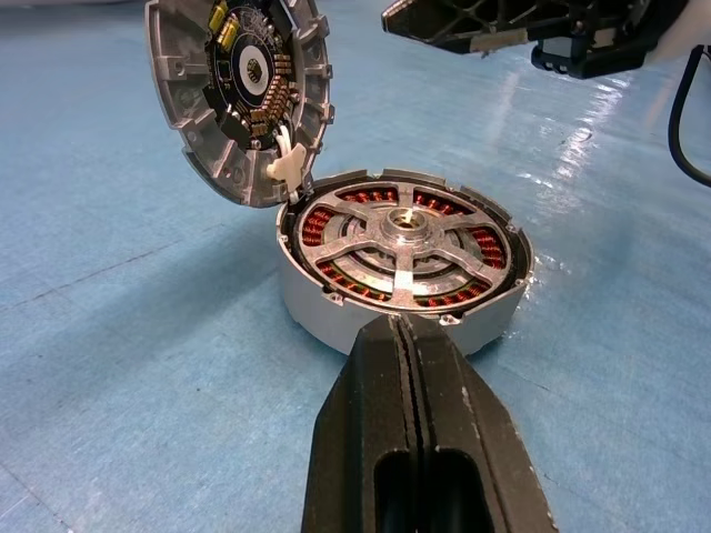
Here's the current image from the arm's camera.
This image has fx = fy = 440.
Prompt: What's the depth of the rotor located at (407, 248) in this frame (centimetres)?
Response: 16.0 cm

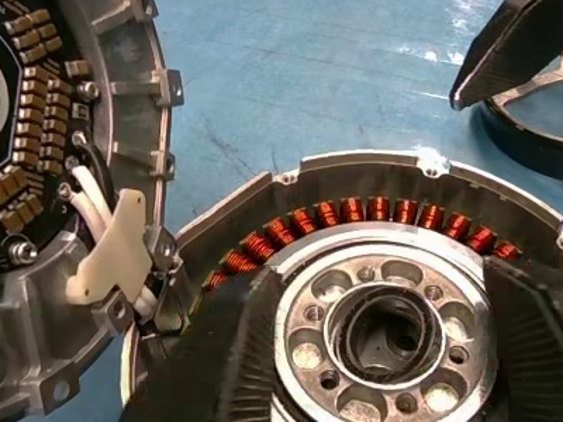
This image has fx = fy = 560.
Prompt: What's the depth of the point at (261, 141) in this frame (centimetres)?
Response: 18.7 cm

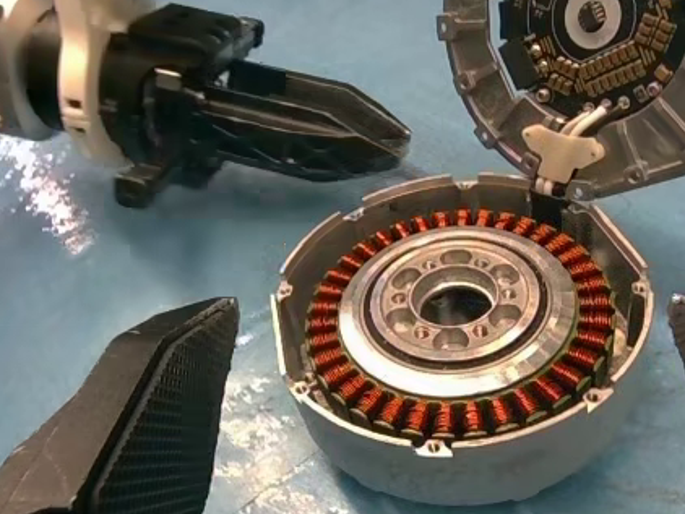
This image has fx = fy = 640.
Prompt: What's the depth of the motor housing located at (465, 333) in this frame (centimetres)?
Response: 15.6 cm

